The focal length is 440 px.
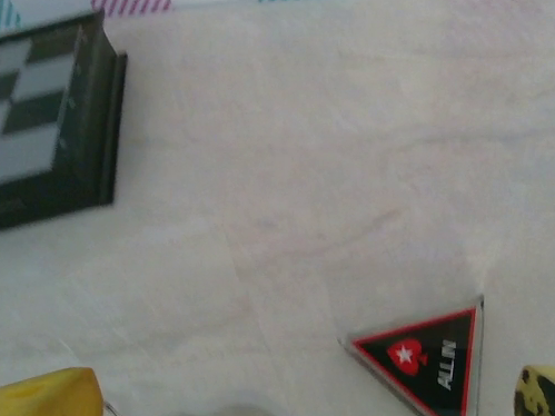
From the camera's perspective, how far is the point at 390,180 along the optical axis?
255mm

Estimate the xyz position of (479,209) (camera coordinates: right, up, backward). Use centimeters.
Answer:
(11.0, -0.1, -23.0)

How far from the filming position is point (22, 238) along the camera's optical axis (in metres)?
0.284

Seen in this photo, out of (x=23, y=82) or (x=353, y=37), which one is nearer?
(x=23, y=82)

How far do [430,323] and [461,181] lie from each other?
9.3 centimetres

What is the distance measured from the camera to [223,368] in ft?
0.674

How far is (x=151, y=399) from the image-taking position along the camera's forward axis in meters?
0.203

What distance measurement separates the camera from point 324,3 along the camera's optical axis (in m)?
0.393

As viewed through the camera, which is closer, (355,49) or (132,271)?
(132,271)

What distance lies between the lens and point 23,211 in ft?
0.912

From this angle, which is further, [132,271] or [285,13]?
[285,13]

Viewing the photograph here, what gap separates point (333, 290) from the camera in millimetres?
219

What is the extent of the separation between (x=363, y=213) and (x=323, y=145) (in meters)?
0.061

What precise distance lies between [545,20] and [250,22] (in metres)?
0.238

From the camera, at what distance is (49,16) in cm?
48.0

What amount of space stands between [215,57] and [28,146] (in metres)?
0.165

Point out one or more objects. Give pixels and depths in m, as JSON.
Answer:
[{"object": "black-and-white chessboard", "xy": [22, 135], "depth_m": 0.283}, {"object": "dark red-edged triangle", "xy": [428, 363], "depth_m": 0.180}]

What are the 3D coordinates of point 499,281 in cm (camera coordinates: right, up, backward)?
(10.8, -3.6, -20.4)
